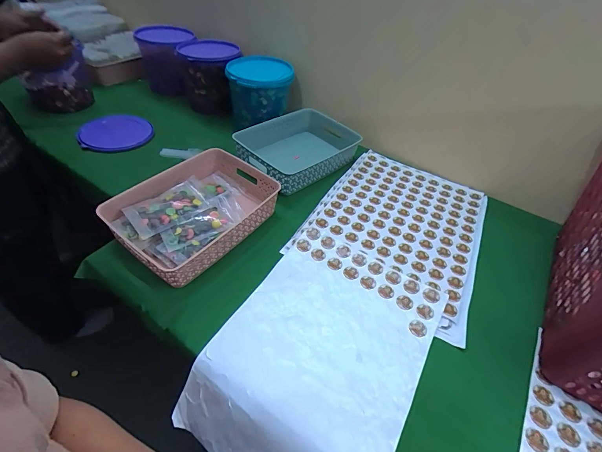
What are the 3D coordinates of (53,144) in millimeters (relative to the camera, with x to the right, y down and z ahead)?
(-692, -228, 881)

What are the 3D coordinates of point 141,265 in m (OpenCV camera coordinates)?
(-0.317, 0.079, 0.627)

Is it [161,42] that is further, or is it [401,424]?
[161,42]

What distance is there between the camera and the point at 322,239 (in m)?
0.700

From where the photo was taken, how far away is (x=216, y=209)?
69.3cm

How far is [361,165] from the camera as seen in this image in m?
0.950

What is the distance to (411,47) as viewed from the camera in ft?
3.364

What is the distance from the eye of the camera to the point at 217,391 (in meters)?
0.494

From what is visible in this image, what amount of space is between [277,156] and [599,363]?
0.843 meters

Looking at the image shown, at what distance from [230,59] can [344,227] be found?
698 millimetres

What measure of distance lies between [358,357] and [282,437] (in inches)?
6.61

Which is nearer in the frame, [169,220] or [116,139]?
[169,220]

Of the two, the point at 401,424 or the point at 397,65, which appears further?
the point at 397,65

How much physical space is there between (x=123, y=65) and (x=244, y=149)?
2.560ft

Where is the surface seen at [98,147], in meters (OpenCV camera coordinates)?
(-0.582, -0.224, 0.903)

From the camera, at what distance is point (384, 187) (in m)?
0.891

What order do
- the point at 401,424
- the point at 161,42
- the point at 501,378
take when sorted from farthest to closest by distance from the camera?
the point at 161,42
the point at 501,378
the point at 401,424

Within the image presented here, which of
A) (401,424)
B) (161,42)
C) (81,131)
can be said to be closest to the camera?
(401,424)

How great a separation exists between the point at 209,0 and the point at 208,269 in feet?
1.461

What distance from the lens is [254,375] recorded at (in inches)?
19.84

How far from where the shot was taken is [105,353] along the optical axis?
1.278 metres

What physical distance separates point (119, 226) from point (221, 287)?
24.7 centimetres

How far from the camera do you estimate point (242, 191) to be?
0.798 meters
